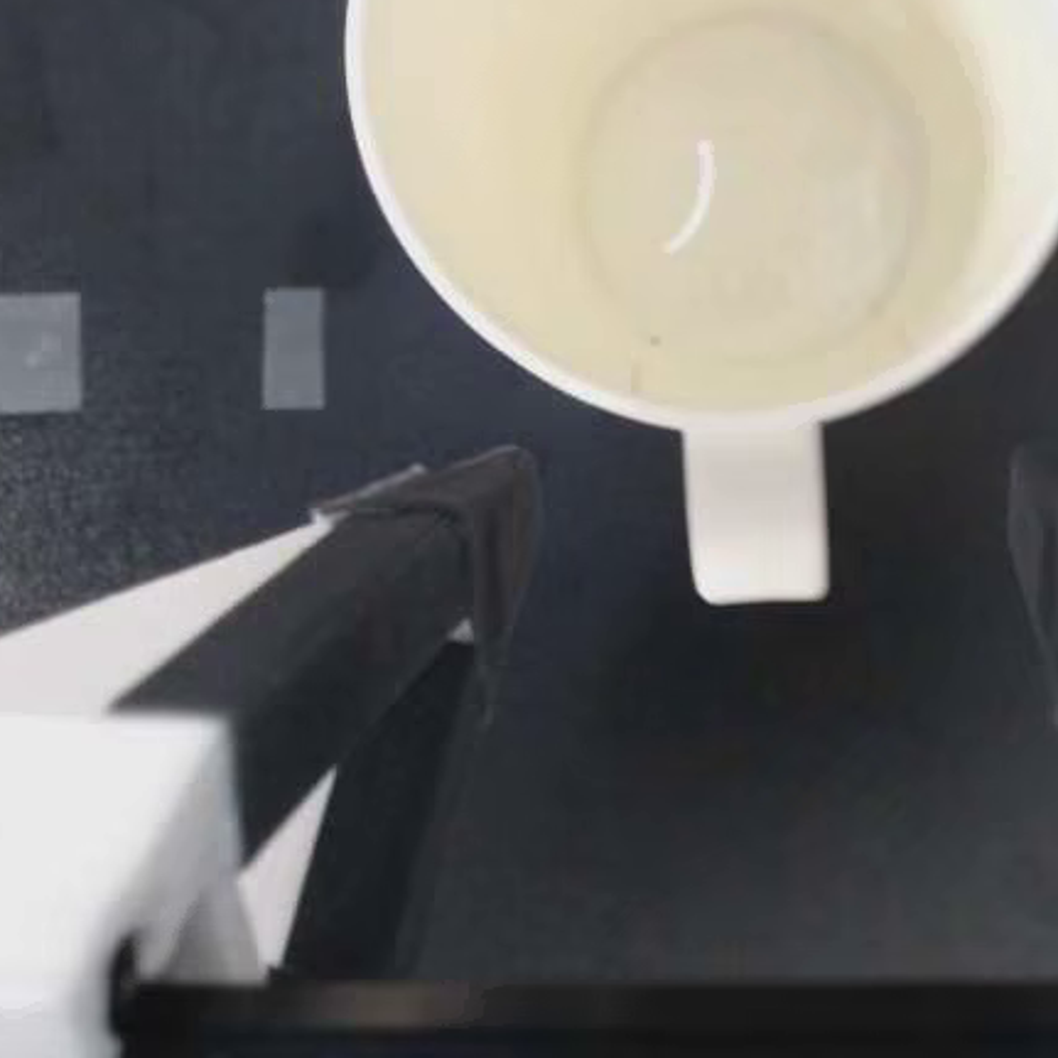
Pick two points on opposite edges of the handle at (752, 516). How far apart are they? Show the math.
Actual size: about 1.5 cm
Opposite edges: (689, 519), (824, 513)
Size in pixels = sqrt((824 - 689)^2 + (519 - 513)^2) = 135 px
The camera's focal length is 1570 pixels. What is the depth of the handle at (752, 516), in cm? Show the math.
Distance = focal length * actual size / size in pixels = 1570 * 1.5 / 135 = 17.4 cm
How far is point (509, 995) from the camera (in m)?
0.061
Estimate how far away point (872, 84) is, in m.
0.247
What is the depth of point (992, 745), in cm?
24.7
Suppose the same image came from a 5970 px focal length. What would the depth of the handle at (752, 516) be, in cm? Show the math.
Distance = focal length * actual size / size in pixels = 5970 * 1.5 / 135 = 66.3 cm
